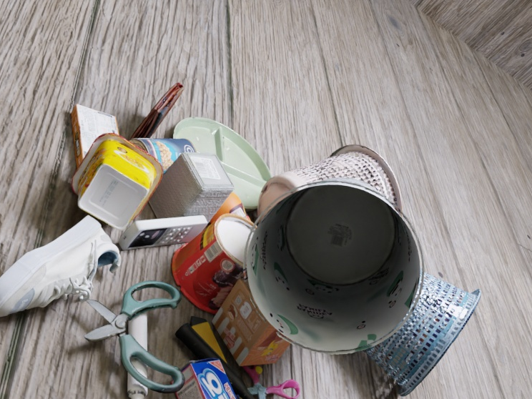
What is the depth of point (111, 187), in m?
0.902
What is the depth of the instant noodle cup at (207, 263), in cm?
102.9
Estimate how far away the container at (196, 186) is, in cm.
107.9
